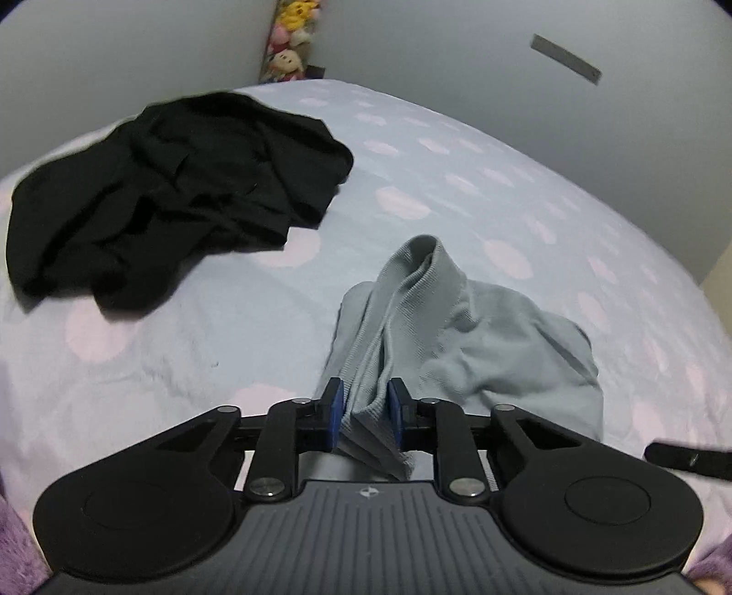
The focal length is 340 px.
the pale grey garment located at 457,330 or the black garment located at 174,192 nearer camera - the pale grey garment
the spot at pixel 377,251 camera distance - 0.334 m
camera depth of the spot at pixel 650,213 - 1.525 m
the spot at pixel 271,37 depth (from camera) - 1.497 m
lens-to-spot at pixel 446,361 distance - 0.202 m
the spot at pixel 376,227 distance to camera - 0.364 m
the spot at pixel 392,203 distance from viewpoint - 0.413 m
